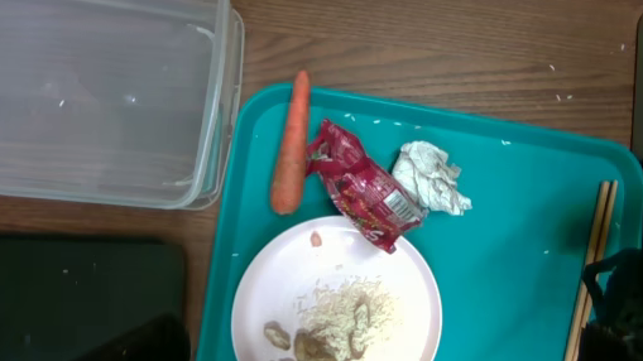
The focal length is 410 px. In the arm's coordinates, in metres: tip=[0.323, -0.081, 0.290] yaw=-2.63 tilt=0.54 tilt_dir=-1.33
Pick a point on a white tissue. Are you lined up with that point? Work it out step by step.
White tissue: pixel (425, 176)
Going straight down, the gripper lands at: (332, 246)
Error right in the image ~ 0.078 m
Error up in the image ~ 0.064 m
Image right, in the arm's axes = (cos(yaw), sin(yaw)) = (cos(-2.63), sin(-2.63)) = (-0.872, -0.490)
Image up, in the arm's axes = (-sin(yaw), cos(yaw)) = (0.490, -0.872)
Move = error right * image right + error up * image up = 0.078 * (-0.872, -0.490) + 0.064 * (0.490, -0.872) = (-0.037, -0.094) m
Goal = tip + move = (0.323, -0.081) + (-0.037, -0.094) = (0.286, -0.175) m
Distance to move = sqrt((-0.037)**2 + (-0.094)**2) = 0.101 m
Lined up (within 0.02 m)? 0.101 >= 0.02, so no
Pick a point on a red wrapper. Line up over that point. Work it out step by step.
Red wrapper: pixel (372, 200)
Going straight down, the gripper lands at: (332, 246)
Error right in the image ~ 0.034 m
Error up in the image ~ 0.042 m
Image right, in the arm's axes = (cos(yaw), sin(yaw)) = (cos(-2.63), sin(-2.63)) = (-0.872, -0.490)
Image up, in the arm's axes = (-sin(yaw), cos(yaw)) = (0.490, -0.872)
Move = error right * image right + error up * image up = 0.034 * (-0.872, -0.490) + 0.042 * (0.490, -0.872) = (-0.009, -0.053) m
Goal = tip + move = (0.323, -0.081) + (-0.009, -0.053) = (0.314, -0.134) m
Distance to move = sqrt((-0.009)**2 + (-0.053)**2) = 0.054 m
Already lined up (within 0.02 m)? 0.054 >= 0.02, so no
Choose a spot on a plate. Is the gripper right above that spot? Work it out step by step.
Plate: pixel (296, 266)
Going straight down, the gripper lands at: (332, 246)
Error right in the image ~ -0.033 m
Error up in the image ~ -0.019 m
Image right, in the arm's axes = (cos(yaw), sin(yaw)) = (cos(-2.63), sin(-2.63)) = (-0.872, -0.490)
Image up, in the arm's axes = (-sin(yaw), cos(yaw)) = (0.490, -0.872)
Move = error right * image right + error up * image up = -0.033 * (-0.872, -0.490) + (-0.019) * (0.490, -0.872) = (0.019, 0.033) m
Goal = tip + move = (0.323, -0.081) + (0.019, 0.033) = (0.342, -0.048) m
Distance to move = sqrt(0.019**2 + 0.033**2) = 0.038 m
Lined up (within 0.02 m)? 0.038 >= 0.02, so no
